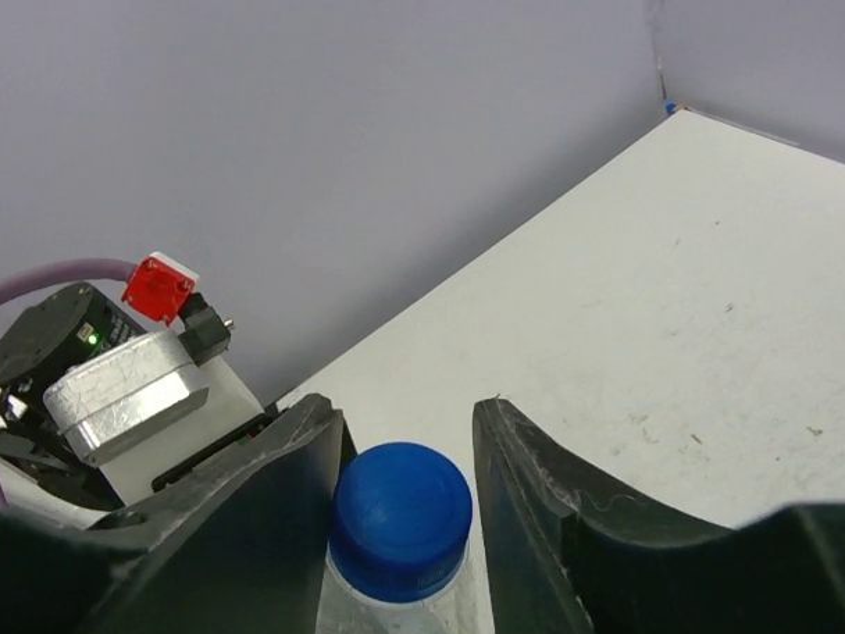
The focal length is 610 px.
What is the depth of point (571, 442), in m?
0.589
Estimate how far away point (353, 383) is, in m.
0.772
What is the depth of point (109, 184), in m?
0.623
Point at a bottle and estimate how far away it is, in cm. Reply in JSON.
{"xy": [384, 577], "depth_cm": 10.9}
